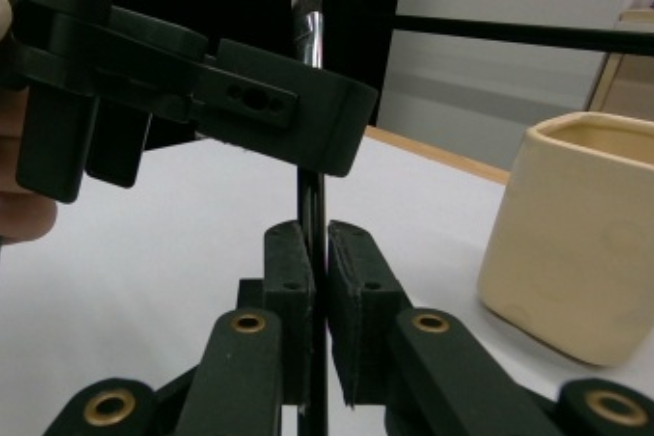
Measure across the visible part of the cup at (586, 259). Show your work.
True size ≈ 13.1 cm
Edges: (559, 347), (631, 119)
Size in the image = √((631 − 559)² + (347 − 119)²) = 239 px
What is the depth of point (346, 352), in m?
0.08
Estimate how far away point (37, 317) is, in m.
0.24
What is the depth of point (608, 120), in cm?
23.5
